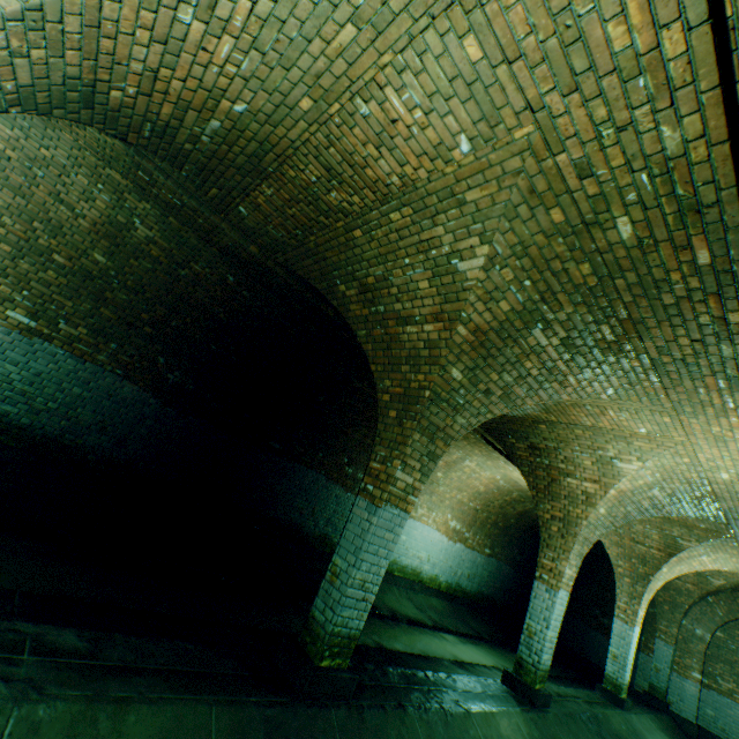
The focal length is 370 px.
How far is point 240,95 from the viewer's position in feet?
9.71

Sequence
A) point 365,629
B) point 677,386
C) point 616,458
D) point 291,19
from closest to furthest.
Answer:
point 291,19 → point 677,386 → point 616,458 → point 365,629

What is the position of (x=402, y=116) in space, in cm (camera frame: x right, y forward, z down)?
(24, 274, -188)

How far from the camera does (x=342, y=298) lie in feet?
16.6

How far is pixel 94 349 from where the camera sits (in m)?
6.44

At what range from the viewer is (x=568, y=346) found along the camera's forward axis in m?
4.04

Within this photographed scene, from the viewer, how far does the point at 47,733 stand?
211 centimetres

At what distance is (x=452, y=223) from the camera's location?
10.8 feet

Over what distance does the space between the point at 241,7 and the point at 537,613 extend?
29.5 ft

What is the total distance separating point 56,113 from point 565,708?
1104cm

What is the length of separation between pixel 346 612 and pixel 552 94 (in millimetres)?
4600

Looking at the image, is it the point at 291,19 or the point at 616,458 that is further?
the point at 616,458

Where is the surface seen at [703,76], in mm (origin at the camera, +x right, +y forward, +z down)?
(1625, 1796, -1423)

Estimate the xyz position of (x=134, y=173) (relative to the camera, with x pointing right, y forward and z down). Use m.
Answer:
(-3.12, 4.90, -2.59)

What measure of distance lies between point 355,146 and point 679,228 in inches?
98.5

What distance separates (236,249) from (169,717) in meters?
5.26

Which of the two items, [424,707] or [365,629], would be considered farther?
[365,629]

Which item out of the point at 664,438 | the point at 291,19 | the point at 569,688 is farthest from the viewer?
the point at 569,688

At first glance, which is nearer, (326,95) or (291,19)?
(291,19)

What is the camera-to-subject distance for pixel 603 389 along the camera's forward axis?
15.0 ft

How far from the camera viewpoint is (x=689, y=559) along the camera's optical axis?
9.47 meters

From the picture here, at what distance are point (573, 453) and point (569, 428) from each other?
626mm

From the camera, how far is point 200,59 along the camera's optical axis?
8.58ft
